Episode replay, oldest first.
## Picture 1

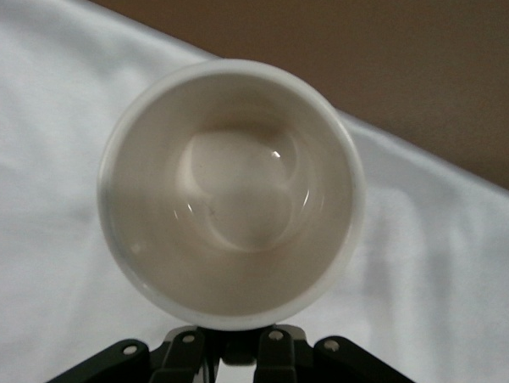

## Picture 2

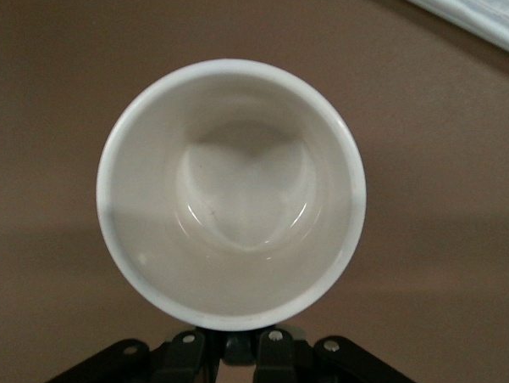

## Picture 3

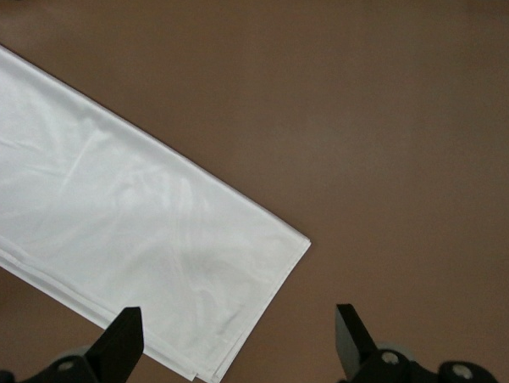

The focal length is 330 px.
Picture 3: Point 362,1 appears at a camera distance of 59 centimeters.
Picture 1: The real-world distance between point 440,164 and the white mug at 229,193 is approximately 15 centimeters.
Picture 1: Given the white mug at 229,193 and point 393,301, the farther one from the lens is point 393,301.
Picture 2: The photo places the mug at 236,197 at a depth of 18 centimeters.
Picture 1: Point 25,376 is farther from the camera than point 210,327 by 11 centimeters.
